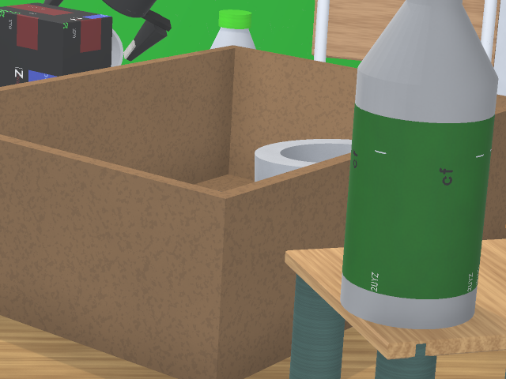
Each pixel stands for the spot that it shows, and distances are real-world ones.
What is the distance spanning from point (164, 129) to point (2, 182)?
1.036ft

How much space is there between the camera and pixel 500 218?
113.8 cm

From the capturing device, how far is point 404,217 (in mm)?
668

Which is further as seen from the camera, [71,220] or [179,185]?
[71,220]

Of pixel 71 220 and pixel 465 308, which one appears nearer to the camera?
pixel 465 308

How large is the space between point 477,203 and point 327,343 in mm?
142

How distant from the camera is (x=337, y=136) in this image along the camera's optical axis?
1.252 metres

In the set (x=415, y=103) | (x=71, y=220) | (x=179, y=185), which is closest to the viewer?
(x=415, y=103)

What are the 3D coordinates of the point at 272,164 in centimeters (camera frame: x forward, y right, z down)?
(106.0, 1.4, -1.8)

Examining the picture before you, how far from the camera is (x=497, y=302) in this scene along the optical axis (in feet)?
2.374

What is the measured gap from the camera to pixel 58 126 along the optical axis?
113.5cm

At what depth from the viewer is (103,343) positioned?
0.914 meters

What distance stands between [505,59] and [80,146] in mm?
4396

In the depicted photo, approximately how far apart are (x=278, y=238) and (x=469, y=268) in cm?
21.8

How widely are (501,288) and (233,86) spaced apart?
60.0cm

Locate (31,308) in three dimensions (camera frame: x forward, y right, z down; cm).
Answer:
(94.8, -14.4, 7.7)

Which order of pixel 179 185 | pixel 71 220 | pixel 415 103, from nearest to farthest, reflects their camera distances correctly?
1. pixel 415 103
2. pixel 179 185
3. pixel 71 220

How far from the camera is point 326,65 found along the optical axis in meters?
1.245

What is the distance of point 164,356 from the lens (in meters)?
0.885

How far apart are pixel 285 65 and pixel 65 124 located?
22.6 cm

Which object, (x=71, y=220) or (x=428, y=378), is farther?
(x=71, y=220)

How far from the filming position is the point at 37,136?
3.669ft

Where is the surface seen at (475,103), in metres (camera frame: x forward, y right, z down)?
(0.659, 0.101, -0.039)
